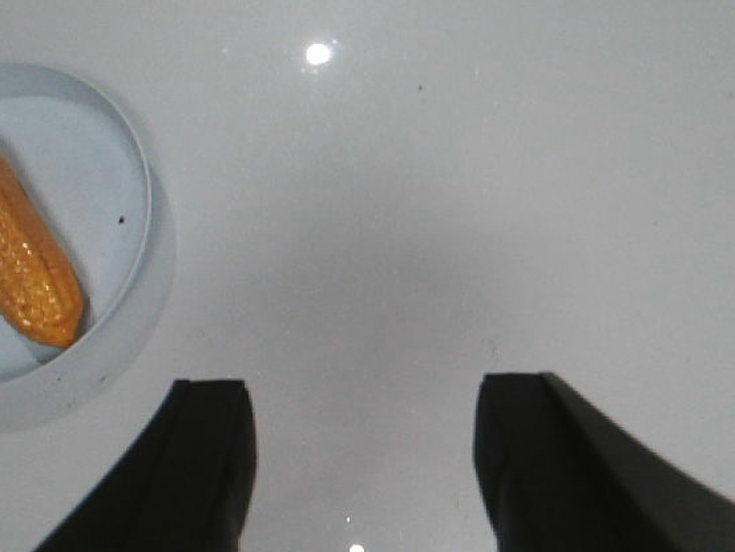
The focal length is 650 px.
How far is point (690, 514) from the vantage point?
0.07 meters

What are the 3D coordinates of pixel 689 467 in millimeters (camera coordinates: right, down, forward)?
(151, 90, 319)

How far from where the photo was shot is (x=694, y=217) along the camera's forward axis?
0.34 meters

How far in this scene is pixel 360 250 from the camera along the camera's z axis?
0.35m

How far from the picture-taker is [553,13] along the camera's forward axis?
37.0 cm

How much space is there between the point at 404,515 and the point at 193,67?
27.0cm

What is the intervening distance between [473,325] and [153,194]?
0.620 ft

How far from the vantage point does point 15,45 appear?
38.5 centimetres

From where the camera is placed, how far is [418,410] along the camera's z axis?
33.1 cm

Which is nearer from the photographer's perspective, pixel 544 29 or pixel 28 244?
pixel 28 244

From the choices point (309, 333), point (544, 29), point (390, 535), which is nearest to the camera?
point (390, 535)

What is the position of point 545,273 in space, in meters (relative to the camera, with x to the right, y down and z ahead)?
(0.092, -0.002, 0.341)

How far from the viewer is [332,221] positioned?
1.158 ft

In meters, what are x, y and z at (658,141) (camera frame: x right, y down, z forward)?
(0.154, -0.071, 0.352)

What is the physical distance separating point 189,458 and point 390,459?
0.25 m

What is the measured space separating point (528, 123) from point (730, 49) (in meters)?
0.12

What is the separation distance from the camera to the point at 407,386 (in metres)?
0.33

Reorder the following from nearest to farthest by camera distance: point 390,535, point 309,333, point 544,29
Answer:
point 390,535 → point 309,333 → point 544,29

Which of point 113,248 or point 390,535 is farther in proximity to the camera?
point 113,248

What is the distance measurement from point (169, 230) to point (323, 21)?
5.92 inches

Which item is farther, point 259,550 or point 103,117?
point 103,117

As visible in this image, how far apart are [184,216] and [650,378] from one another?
10.03 inches

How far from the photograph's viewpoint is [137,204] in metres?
0.36
